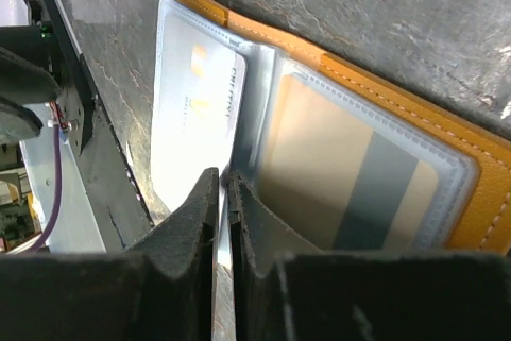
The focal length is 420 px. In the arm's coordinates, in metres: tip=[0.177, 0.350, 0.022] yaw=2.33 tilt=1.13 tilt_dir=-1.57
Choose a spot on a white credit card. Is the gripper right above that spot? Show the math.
White credit card: at (200, 77)
Where the gripper would land: (248, 172)
Gap right in the image: about -0.015 m
Gap up in the image: about 0.035 m
Image right, in the arm's axes = (cos(yaw), sin(yaw)) = (cos(2.33), sin(2.33)) = (-0.688, 0.725)
Image up, in the arm's axes = (-sin(yaw), cos(yaw)) = (-0.725, -0.688)
Move = gap right * image right + gap up * image up = -0.015 * (-0.688, 0.725) + 0.035 * (-0.725, -0.688) = (-0.015, -0.035) m
New position = tip + move = (0.177, 0.350) + (-0.015, -0.035) = (0.162, 0.315) m
Length of the move = sqrt((-0.015)^2 + (-0.035)^2) = 0.038 m
Lined up (within 0.02 m)? 0.038 >= 0.02, so no
